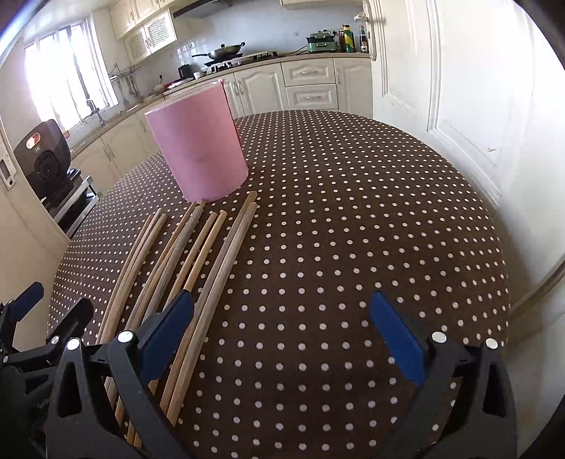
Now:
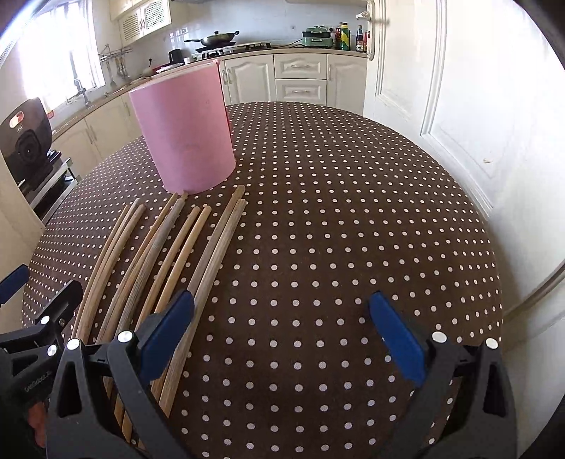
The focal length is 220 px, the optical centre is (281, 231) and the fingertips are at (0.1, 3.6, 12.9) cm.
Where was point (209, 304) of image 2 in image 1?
[225, 295]
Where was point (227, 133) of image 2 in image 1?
[237, 145]
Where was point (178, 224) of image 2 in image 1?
[197, 229]
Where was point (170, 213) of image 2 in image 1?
[190, 219]
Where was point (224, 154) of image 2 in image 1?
[236, 164]
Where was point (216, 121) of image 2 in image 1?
[226, 135]
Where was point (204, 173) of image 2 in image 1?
[219, 183]
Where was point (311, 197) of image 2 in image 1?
[317, 198]
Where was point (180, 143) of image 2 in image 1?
[195, 156]
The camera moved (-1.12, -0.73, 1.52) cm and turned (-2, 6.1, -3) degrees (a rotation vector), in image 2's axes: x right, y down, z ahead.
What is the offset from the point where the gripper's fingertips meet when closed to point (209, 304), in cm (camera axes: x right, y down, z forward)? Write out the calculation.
Same point in image 1: (225, 295)
Lens distortion: too large to triangulate
Depth by eye ≈ 11.8 cm
Right of the camera ≈ -4.2 cm
Down from the camera ≈ 4.3 cm
Offset = (right, down, depth) - fingertips = (-4.2, 4.3, 11.8) - (0.1, 3.6, 12.9) = (-4.3, 0.7, -1.1) cm
Between the fingers? maybe
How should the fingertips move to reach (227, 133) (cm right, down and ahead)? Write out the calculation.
Same point in image 1: (237, 145)
Lens distortion: too large to triangulate
Depth by eye ≈ 18.0 cm
Right of the camera ≈ -4.9 cm
Down from the camera ≈ -8.8 cm
Offset = (right, down, depth) - fingertips = (-4.9, -8.8, 18.0) - (0.1, 3.6, 12.9) = (-5.0, -12.4, 5.1) cm
Between the fingers? no
